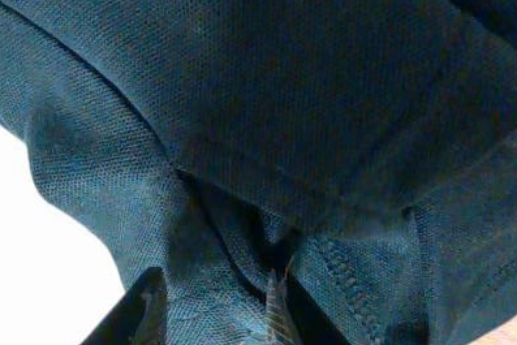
Input: Could you tell me the side and height adjustment to line the gripper up with the grey-olive garment at (323, 87)? Use a full sentence.
Output: The end effector points straight at the grey-olive garment at (323, 87) after shifting 2.6 centimeters right and 4.0 centimeters up.
Input: From the tips of the fingers, how far forward along the approach axis is the grey-olive garment at (323, 87)? Use a full sentence.
Output: The gripper's remaining advance to be level with the grey-olive garment at (323, 87) is 3.0 centimeters.
